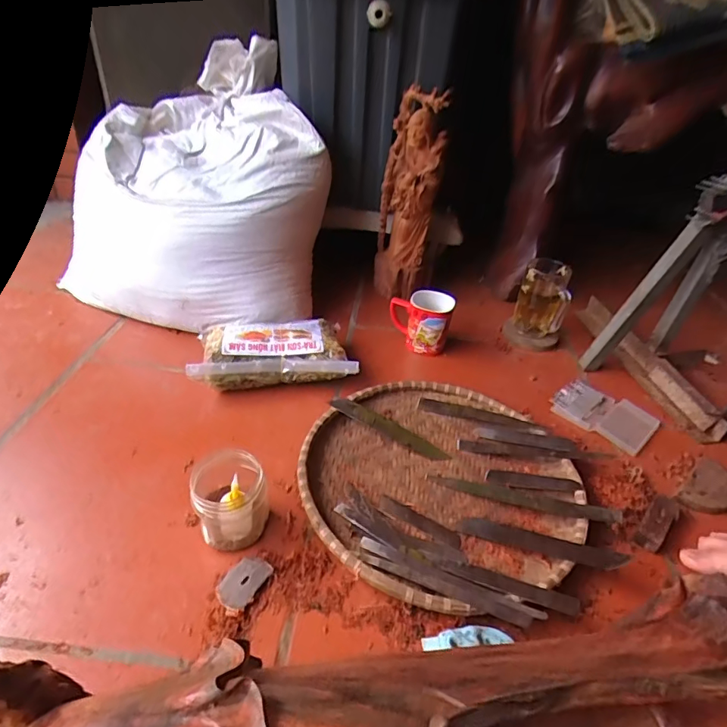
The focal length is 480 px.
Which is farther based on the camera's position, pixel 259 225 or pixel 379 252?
pixel 379 252

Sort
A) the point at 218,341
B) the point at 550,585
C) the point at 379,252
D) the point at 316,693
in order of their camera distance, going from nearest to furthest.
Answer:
the point at 316,693, the point at 550,585, the point at 218,341, the point at 379,252

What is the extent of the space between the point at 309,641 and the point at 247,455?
0.618ft

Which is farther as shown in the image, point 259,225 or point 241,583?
point 259,225

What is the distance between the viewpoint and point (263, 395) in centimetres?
70.6

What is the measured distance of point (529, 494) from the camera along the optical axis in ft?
1.917

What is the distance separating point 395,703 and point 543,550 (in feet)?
1.214

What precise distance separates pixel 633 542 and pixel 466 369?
0.359 meters

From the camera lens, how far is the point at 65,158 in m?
1.308

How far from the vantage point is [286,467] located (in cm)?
60.1

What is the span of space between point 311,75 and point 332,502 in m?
0.768

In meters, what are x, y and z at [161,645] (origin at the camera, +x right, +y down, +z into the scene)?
(-0.181, 0.253, 0.428)

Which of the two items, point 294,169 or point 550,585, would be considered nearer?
point 550,585

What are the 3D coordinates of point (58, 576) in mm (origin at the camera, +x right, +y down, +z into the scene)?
(-302, 211, 473)

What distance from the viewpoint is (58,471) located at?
584 mm

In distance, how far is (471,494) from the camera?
582 millimetres

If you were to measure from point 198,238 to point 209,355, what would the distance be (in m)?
0.206

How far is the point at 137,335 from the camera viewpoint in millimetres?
827

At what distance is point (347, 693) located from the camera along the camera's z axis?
0.203 metres

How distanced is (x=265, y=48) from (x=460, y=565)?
3.170ft

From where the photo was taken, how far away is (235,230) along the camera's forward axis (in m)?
0.774

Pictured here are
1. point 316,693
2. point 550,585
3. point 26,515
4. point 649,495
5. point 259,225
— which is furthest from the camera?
point 259,225

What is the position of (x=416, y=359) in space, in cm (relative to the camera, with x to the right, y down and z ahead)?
(9.3, -0.7, 84.0)
